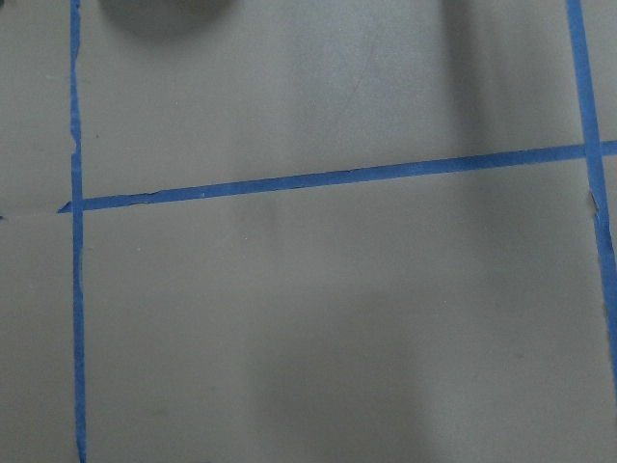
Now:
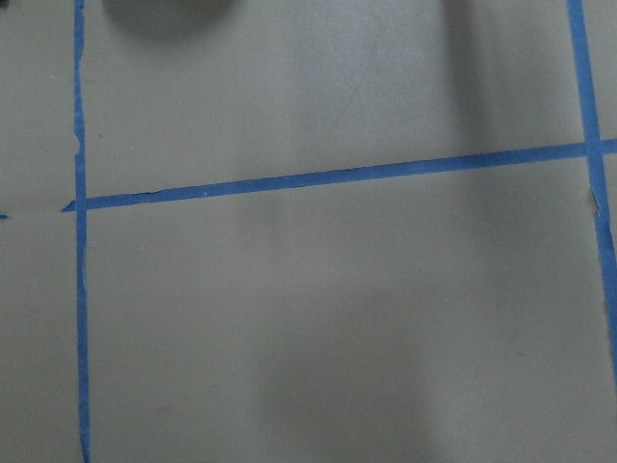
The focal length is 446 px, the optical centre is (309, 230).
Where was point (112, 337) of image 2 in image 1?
[109, 339]
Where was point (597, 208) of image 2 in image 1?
[596, 210]
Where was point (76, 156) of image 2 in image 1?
[73, 157]
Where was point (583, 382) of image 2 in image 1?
[582, 384]
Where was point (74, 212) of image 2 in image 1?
[70, 213]
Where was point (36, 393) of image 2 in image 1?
[32, 395]
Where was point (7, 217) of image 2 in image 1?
[3, 218]
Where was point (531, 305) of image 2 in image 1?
[530, 307]
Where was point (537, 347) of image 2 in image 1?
[536, 349]
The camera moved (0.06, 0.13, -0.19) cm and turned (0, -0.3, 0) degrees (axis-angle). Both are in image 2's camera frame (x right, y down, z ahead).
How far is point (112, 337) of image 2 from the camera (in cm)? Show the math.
In image 1: (109, 339)
Lens distortion: small
With the camera's turn undone = (109, 339) rotated by (0, 0.3, 0) degrees = (112, 339)
Parallax in y = 339 − 337 = 2 px, too small to triangulate
Estimated depth ≈ 36.7 cm
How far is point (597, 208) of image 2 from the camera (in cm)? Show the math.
In image 1: (596, 210)
Lens distortion: small
With the camera's turn undone = (596, 210) rotated by (0, 0.3, 0) degrees = (599, 210)
Parallax in x = 599 − 597 = 2 px, too small to triangulate
Estimated depth ≈ 30.7 cm
